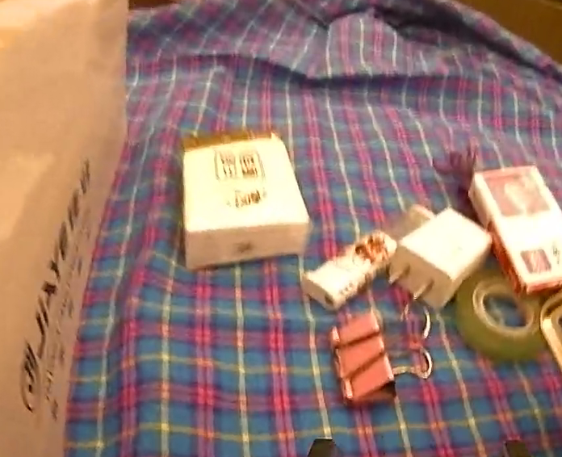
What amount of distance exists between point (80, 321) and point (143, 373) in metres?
0.04

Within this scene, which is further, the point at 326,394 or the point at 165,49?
the point at 165,49

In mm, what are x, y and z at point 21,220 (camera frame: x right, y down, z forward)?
(-78, -6, 134)

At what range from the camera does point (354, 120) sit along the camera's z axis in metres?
0.31

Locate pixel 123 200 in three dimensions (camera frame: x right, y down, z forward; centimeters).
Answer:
(-7.6, -1.5, 23.1)

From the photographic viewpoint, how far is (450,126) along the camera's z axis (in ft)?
1.05

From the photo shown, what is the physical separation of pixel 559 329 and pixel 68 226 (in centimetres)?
17.4

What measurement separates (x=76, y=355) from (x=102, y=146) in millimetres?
97

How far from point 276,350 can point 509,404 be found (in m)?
0.09

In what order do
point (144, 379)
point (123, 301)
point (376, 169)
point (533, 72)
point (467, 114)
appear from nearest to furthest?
point (144, 379) → point (123, 301) → point (376, 169) → point (467, 114) → point (533, 72)

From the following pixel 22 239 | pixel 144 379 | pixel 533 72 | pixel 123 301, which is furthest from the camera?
pixel 533 72

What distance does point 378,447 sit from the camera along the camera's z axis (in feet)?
0.50

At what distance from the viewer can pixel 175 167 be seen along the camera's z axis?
0.829 ft

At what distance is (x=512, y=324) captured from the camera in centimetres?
19.1

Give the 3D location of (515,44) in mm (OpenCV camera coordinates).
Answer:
(202, -181, 405)

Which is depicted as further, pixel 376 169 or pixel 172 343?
pixel 376 169

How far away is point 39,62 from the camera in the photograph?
0.14 meters

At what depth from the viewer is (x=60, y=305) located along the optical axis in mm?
166

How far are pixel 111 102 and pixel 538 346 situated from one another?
0.22 meters

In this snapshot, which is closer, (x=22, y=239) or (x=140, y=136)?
(x=22, y=239)

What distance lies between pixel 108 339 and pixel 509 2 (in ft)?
5.49

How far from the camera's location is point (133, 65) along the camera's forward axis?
1.115ft

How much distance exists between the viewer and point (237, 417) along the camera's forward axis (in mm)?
154
